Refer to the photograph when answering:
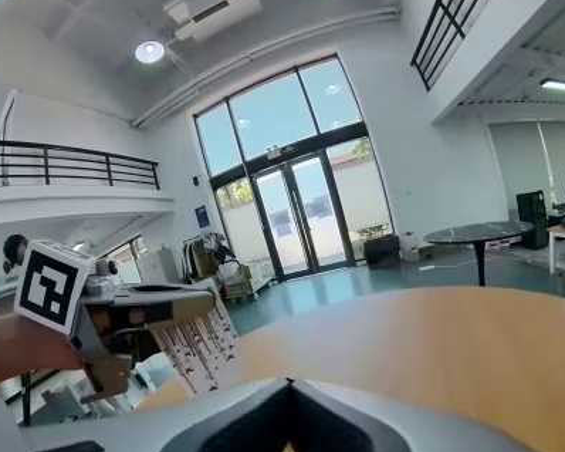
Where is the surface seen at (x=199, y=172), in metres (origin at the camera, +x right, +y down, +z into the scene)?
(-1.710, -1.141, 4.422)

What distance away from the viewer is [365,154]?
378.1cm

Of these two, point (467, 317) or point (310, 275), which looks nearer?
point (467, 317)

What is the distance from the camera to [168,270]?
4.413 meters

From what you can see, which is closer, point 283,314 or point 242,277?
point 283,314

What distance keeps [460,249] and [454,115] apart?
2325mm

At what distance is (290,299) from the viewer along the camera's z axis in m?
3.099

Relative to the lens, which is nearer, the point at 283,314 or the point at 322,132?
the point at 283,314

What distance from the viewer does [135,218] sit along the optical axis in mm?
4401

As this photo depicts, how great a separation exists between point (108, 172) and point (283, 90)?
3617mm

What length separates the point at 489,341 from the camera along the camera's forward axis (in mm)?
220

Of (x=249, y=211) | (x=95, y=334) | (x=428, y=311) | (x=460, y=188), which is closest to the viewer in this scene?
(x=95, y=334)

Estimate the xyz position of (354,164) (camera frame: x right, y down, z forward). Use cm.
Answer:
(128.0, -115.3, 384.6)

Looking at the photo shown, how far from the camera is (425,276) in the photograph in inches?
93.96

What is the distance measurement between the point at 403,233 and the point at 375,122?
76.93 inches

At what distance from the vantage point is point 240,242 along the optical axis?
14.744 feet

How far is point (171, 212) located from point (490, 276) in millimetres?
5677

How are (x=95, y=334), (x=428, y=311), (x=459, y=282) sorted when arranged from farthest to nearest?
1. (x=459, y=282)
2. (x=428, y=311)
3. (x=95, y=334)

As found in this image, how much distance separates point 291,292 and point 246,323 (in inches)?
39.94

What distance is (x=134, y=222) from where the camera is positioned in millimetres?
4740

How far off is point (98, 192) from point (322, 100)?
416.5 cm

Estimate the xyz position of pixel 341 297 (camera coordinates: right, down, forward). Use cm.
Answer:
(75.9, 90.3, 257.9)

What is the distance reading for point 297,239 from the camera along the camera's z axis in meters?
4.205
